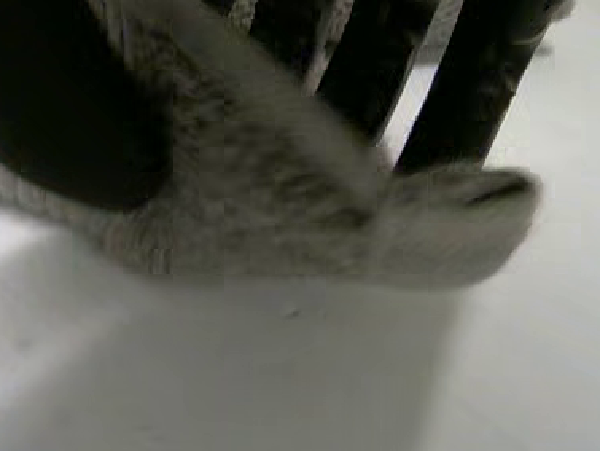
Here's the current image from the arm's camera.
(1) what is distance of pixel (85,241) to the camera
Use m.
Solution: Pixel (85,241) sits about 0.133 metres away.
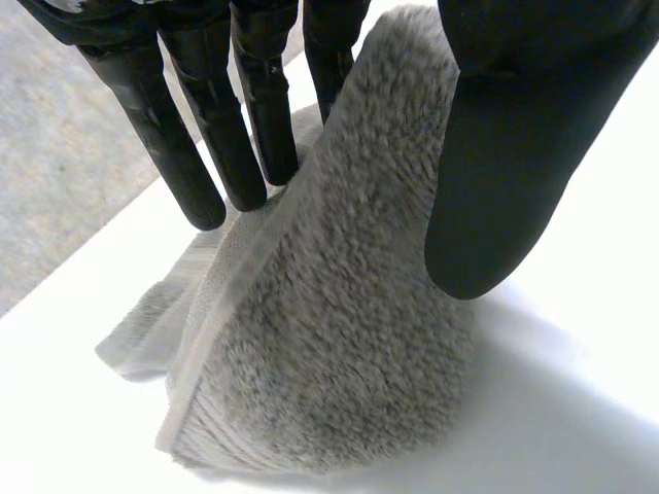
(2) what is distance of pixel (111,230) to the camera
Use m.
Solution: Pixel (111,230) sits about 0.602 metres away.
